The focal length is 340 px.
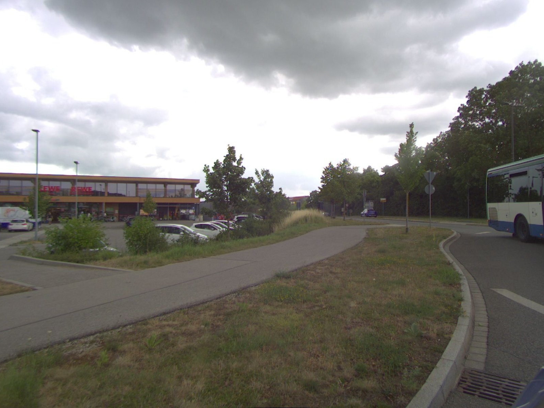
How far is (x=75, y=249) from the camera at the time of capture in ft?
37.6

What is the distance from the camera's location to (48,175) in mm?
60116

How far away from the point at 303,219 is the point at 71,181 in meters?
53.0

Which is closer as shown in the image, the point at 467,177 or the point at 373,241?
the point at 373,241

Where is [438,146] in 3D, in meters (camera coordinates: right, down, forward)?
(28.86, -9.55, 57.61)

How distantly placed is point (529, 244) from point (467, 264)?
4.78 metres

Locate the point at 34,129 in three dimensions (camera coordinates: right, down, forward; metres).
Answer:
(-18.02, -5.49, 26.09)

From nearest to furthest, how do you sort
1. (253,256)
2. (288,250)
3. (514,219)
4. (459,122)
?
1. (253,256)
2. (288,250)
3. (514,219)
4. (459,122)

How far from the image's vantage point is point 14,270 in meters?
8.53

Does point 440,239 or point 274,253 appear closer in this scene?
point 274,253

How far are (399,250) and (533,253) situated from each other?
367cm

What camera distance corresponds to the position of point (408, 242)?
1201cm

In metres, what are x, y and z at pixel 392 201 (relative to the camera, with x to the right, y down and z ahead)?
(22.19, -0.54, 61.26)

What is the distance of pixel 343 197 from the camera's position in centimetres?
3353

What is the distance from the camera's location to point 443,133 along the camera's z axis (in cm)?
6232

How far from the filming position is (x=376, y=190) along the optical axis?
236ft

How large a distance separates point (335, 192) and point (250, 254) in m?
25.5

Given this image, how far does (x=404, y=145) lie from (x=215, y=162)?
10.3 m

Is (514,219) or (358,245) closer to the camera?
(358,245)

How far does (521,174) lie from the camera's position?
1225 cm

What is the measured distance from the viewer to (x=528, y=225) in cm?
1223

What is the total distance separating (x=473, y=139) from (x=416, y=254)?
35300 mm

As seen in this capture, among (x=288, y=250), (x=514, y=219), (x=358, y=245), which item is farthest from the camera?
(x=514, y=219)
